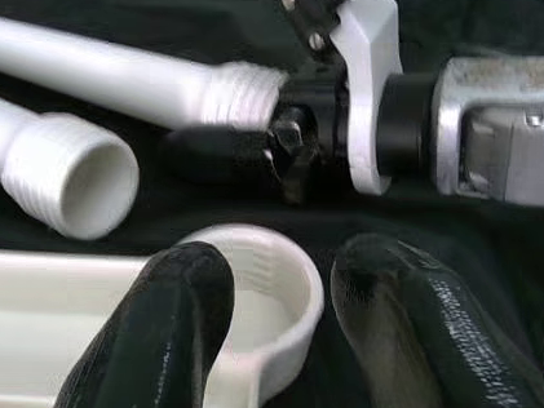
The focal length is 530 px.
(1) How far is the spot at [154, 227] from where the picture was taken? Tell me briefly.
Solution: The camera is 9.5 in from the spot at [154, 227].
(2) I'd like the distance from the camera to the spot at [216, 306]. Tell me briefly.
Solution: I'd estimate 3.4 in.
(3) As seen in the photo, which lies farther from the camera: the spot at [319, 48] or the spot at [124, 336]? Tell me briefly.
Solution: The spot at [319, 48], I'd say.
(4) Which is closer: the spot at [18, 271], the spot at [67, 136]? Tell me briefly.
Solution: The nearer one is the spot at [18, 271].
